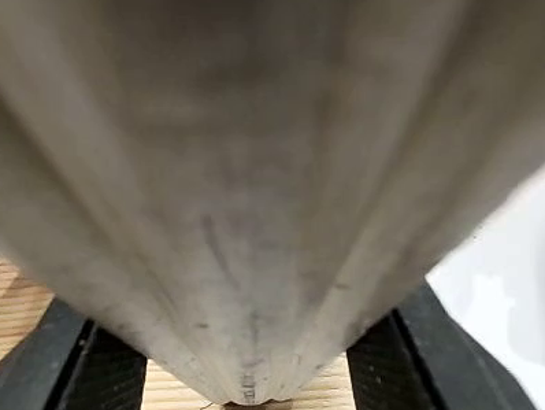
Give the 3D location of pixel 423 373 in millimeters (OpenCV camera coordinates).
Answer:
(21, 24, 60)

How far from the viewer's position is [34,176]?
4.0 cm

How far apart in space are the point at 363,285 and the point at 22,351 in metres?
0.051

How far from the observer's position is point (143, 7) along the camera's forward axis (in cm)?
3.1

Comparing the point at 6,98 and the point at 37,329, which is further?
the point at 37,329

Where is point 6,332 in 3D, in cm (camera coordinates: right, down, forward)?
(-13.0, 6.2, 18.9)

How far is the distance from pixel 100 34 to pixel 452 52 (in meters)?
0.028

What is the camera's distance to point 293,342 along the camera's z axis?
2.79 inches

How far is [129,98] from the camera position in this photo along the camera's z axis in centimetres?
3.5

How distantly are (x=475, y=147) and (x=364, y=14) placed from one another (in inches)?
0.71

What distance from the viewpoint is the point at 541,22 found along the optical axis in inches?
1.42

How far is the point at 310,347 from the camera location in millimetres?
75

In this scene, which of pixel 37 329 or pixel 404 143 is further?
pixel 37 329

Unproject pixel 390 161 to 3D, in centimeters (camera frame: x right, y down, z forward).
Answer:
(1.2, -0.4, 4.2)

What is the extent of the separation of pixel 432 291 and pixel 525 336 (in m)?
0.176

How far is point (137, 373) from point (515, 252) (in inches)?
9.01

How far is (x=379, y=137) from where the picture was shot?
1.58 inches

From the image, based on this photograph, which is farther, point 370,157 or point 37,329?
point 37,329

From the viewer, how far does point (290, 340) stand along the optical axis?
7.0cm

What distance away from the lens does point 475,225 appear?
0.053 meters

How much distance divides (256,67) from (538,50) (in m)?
0.023
